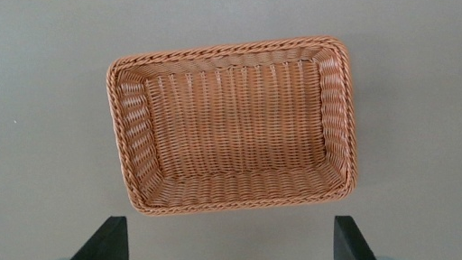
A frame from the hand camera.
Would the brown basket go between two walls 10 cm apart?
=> no
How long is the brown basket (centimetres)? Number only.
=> 34.0
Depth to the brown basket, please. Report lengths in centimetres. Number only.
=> 55.9
